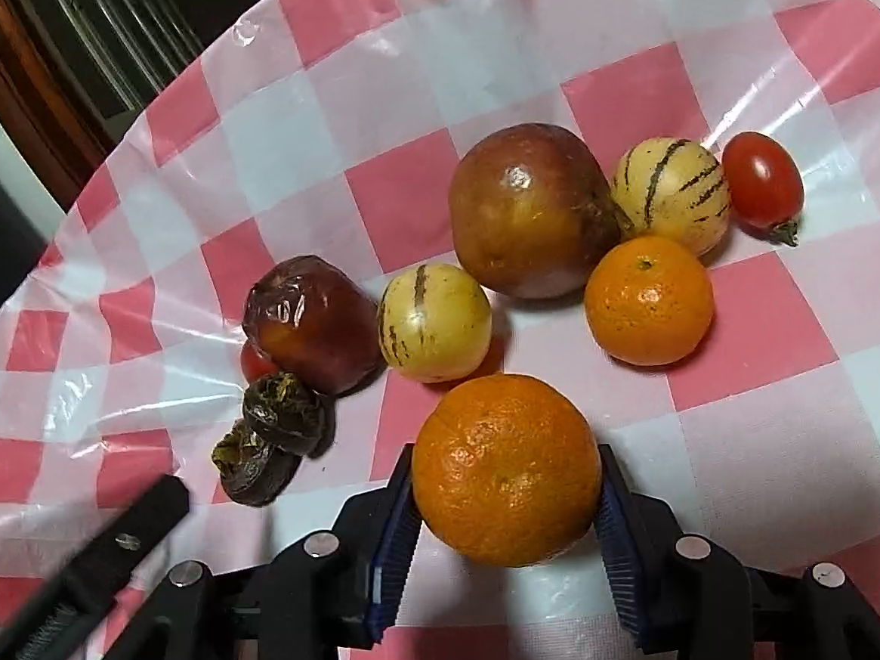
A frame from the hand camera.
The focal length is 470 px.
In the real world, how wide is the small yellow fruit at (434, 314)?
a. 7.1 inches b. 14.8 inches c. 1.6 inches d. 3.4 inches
c
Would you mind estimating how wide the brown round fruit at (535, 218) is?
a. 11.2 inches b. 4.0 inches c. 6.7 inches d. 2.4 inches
d
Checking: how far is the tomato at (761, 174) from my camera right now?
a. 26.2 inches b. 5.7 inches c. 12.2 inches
b
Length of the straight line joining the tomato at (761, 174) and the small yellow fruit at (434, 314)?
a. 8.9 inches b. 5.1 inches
b
